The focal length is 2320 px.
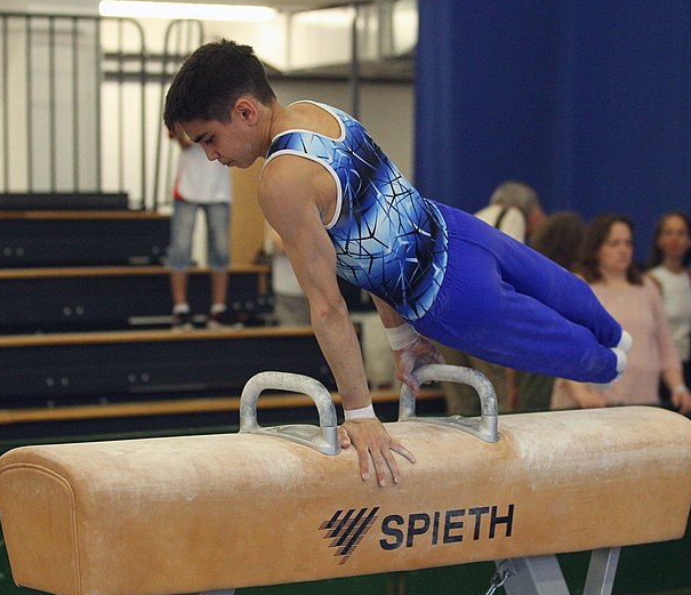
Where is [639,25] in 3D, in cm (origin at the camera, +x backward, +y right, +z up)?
(-1370, 173, 161)

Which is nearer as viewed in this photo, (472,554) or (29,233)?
(472,554)

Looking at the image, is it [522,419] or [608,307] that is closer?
[522,419]

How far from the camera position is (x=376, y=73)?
22.5 meters

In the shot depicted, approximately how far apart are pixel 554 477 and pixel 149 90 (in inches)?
720

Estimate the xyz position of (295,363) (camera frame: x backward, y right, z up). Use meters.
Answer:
(-12.68, -0.27, -0.36)

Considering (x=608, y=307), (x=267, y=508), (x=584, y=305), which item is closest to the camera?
(x=267, y=508)

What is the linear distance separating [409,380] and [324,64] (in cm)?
1544

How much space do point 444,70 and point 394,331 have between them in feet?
29.8

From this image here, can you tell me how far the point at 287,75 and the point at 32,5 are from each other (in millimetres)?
7226

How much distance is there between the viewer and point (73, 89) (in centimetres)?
1565

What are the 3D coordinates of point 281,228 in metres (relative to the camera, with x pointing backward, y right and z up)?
(-4.60, -0.13, 0.14)

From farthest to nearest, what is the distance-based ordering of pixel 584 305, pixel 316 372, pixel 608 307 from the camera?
pixel 316 372 → pixel 608 307 → pixel 584 305

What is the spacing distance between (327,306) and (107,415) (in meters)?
6.70

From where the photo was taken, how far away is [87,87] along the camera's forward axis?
1587 centimetres

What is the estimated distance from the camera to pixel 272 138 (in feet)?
15.7

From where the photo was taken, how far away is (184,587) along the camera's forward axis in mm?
4471

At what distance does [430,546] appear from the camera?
16.3 ft

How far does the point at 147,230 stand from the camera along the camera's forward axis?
1421cm

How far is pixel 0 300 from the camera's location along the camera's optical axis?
12.6 m

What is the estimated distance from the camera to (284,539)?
15.2ft

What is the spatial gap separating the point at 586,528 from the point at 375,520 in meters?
0.69

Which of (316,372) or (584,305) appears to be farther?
(316,372)
